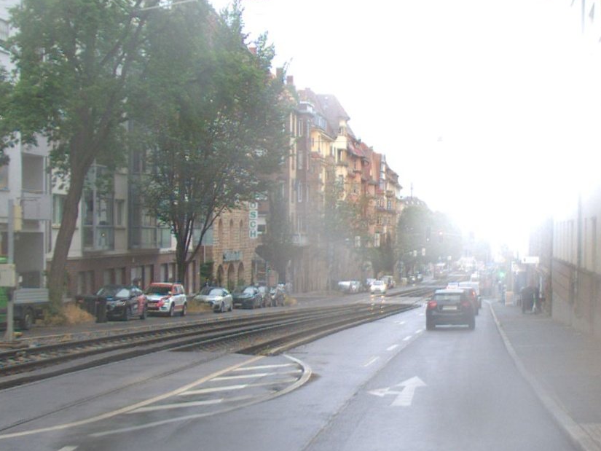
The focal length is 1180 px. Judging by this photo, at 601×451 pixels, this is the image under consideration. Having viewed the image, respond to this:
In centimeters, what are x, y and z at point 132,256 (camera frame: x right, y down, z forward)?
(-941, 171, 6726)

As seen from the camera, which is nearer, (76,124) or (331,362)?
(331,362)

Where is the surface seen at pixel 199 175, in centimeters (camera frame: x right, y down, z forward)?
(-533, -255, 6383)

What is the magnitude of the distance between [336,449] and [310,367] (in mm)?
10143

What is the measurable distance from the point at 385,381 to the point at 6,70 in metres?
26.7

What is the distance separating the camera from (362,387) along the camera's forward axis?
53.4 feet

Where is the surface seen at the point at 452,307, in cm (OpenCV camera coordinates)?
(548, 280, 4198)

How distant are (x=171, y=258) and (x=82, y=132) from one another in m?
31.0

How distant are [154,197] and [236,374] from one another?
4187 centimetres

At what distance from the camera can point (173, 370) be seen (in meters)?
18.8

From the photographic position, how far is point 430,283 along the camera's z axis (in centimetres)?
4227

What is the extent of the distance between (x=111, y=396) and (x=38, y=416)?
2122 millimetres

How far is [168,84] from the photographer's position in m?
42.1

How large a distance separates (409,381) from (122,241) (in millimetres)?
49355

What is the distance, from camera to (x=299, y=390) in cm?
1606

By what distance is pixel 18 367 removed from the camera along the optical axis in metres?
20.8

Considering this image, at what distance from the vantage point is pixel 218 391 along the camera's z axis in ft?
52.8

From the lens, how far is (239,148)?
6056 cm

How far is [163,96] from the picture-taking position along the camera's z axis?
47315 mm

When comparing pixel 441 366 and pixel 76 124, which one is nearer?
pixel 441 366
